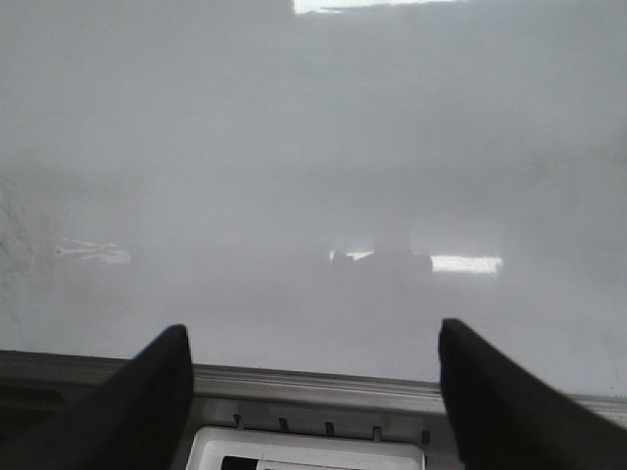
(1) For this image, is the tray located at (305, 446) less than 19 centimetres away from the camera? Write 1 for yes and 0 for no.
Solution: 0
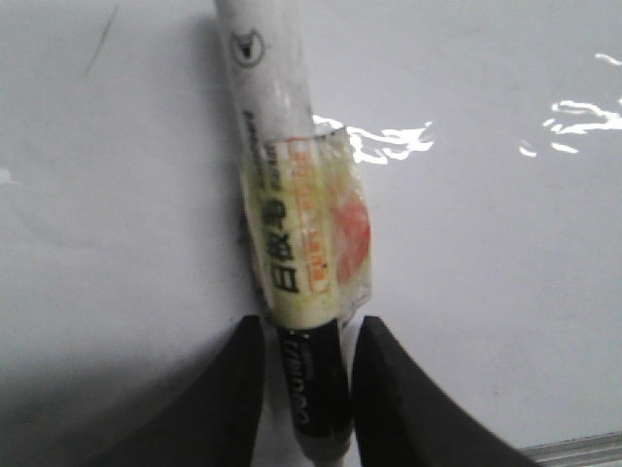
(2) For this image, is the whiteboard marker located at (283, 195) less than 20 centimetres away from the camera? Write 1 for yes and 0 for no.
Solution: 1
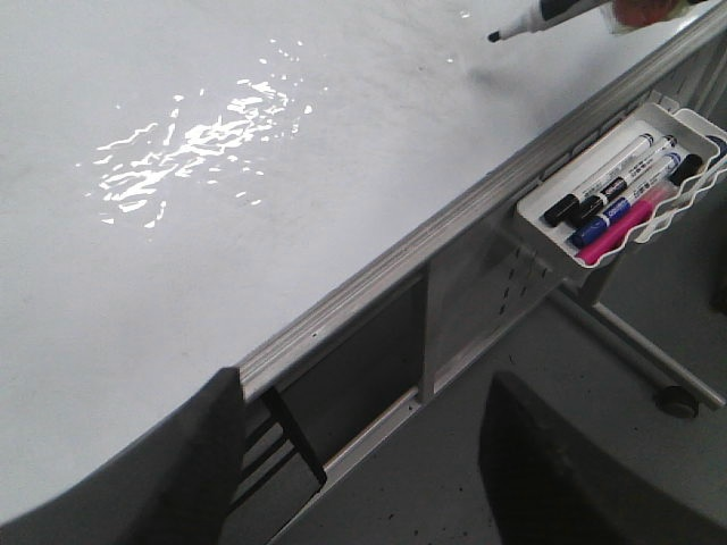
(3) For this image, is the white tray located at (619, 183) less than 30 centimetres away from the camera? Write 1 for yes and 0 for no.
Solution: 0
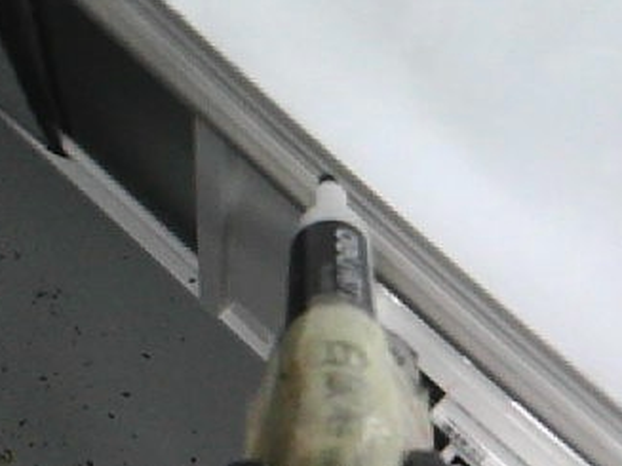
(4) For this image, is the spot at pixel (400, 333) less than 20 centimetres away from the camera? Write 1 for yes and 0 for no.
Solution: 0
